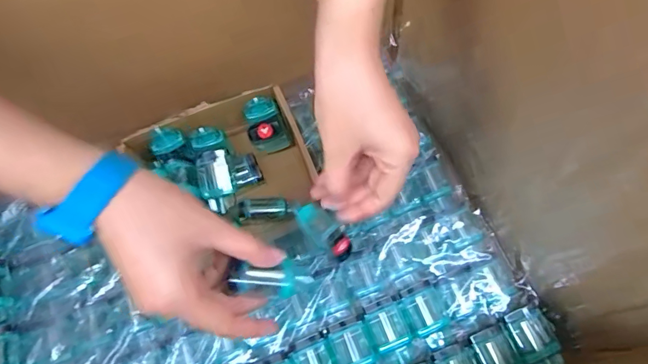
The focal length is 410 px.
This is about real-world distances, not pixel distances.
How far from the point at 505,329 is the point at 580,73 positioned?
22.4 cm

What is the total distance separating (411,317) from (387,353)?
3.9cm

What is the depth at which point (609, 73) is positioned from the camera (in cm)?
22.3

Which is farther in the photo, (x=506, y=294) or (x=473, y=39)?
(x=506, y=294)

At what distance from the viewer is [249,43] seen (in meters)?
0.415

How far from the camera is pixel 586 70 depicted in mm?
239

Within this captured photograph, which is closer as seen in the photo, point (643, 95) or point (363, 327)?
point (643, 95)

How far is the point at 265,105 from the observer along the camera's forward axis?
0.435 m

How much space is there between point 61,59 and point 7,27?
37 millimetres

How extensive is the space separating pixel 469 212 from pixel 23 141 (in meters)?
0.354

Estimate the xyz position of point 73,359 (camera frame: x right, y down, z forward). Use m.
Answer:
(-0.229, 0.165, 0.404)

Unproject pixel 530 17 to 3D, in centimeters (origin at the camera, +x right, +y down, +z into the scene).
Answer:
(13.8, -11.0, 26.8)

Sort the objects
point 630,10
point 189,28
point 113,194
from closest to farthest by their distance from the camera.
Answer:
point 630,10 → point 113,194 → point 189,28

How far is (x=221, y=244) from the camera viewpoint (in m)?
0.275

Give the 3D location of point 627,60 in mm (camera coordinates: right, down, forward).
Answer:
(162, -65, 208)

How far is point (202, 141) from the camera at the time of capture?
423mm

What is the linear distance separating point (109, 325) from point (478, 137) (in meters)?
0.389

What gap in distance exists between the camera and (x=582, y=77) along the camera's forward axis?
0.803ft

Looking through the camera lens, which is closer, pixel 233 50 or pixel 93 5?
pixel 93 5

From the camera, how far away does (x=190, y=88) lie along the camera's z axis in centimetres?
42.0

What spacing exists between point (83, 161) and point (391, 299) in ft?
0.857

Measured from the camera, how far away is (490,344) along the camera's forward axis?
1.120ft

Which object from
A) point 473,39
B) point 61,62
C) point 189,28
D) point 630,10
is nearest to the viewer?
point 630,10
